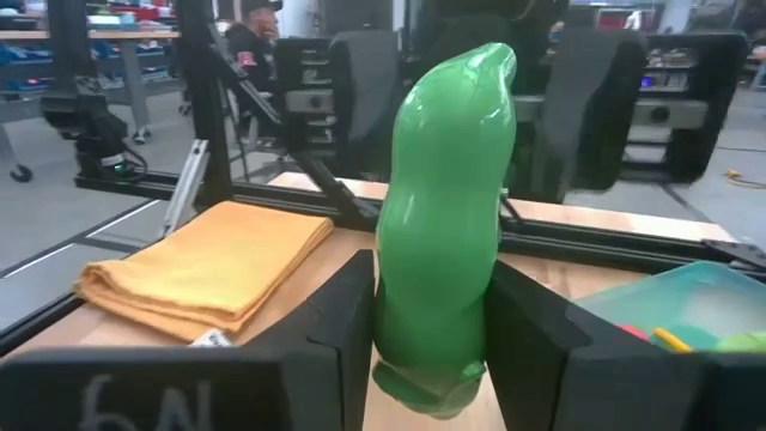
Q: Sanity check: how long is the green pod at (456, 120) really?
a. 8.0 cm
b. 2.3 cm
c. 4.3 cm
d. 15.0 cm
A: a
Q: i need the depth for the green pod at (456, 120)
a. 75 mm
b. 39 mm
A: a
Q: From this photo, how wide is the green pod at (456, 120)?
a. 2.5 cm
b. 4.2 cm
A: a
